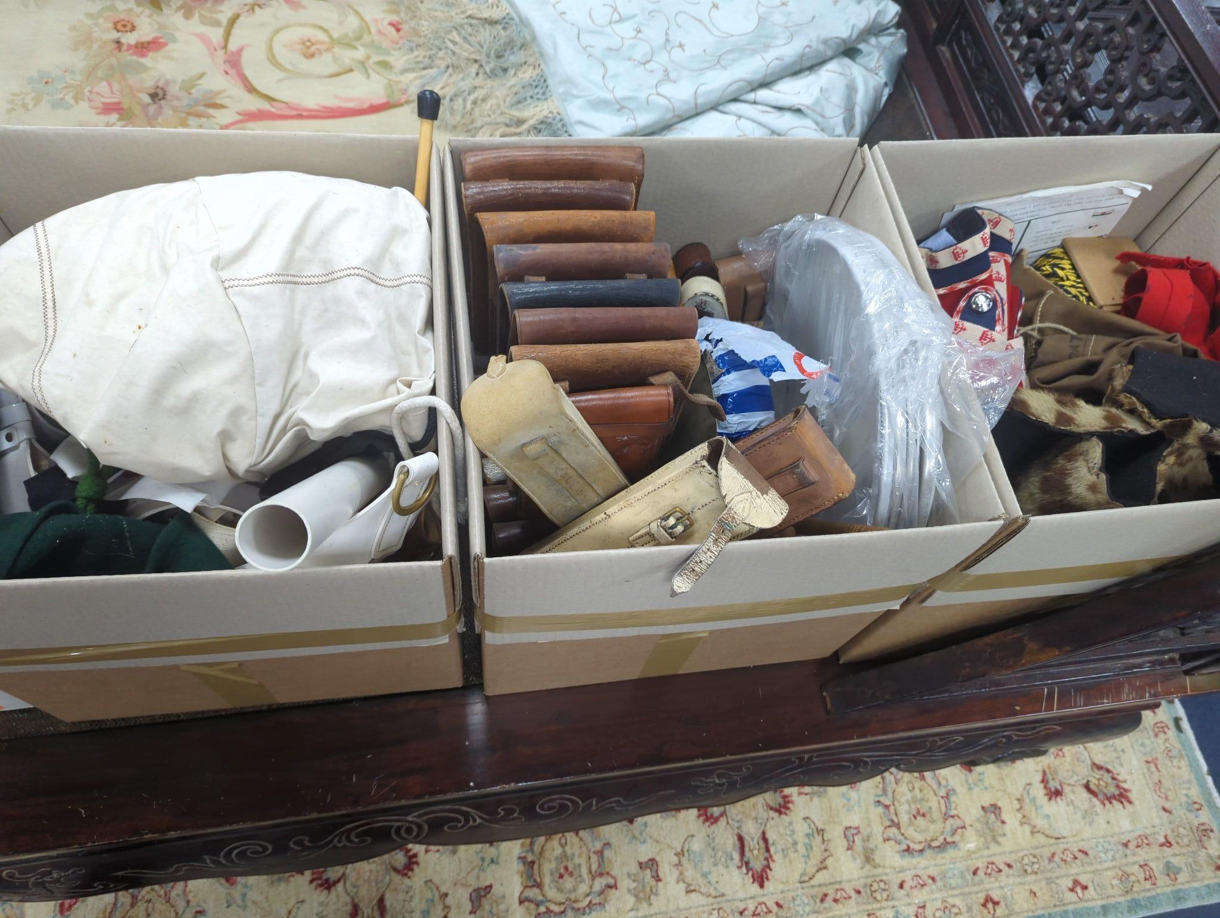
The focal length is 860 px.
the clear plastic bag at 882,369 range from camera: 0.840 meters.
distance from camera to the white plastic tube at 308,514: 0.623 meters.
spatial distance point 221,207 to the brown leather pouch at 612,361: 0.374 meters.
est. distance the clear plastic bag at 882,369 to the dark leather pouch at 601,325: 0.287 meters.
